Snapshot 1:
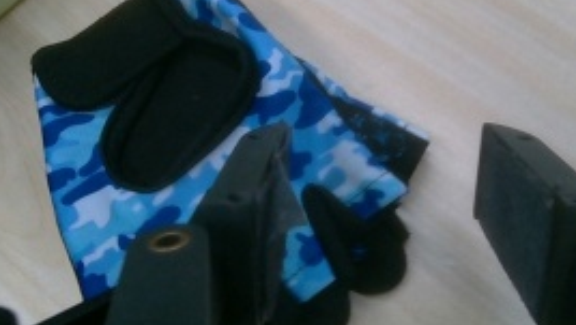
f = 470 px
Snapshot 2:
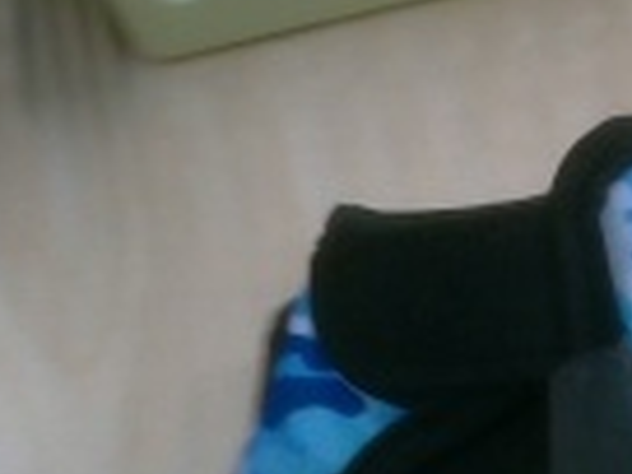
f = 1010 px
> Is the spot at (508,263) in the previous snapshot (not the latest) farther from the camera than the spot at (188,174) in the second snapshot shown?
No.
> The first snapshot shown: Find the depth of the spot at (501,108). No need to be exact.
About 14 cm.
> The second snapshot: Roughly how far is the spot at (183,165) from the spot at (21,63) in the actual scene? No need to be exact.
About 5 cm.
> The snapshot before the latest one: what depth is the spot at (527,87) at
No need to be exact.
About 14 cm.
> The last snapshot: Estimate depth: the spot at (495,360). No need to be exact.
About 12 cm.
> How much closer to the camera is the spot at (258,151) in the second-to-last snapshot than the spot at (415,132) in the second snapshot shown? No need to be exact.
13 cm.
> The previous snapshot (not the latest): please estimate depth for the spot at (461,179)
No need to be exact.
About 14 cm.
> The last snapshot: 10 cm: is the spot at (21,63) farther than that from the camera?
Yes.
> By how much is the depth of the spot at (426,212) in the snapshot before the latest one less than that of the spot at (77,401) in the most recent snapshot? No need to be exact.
6 cm.
